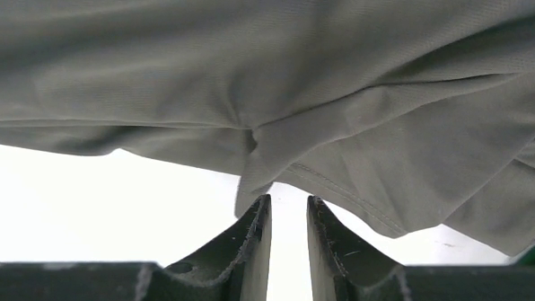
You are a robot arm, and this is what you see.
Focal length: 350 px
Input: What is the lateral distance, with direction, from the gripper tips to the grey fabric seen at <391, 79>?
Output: For the grey fabric seen at <391, 79>: 51 mm right.
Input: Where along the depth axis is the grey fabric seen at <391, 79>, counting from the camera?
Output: 174 mm, roughly.
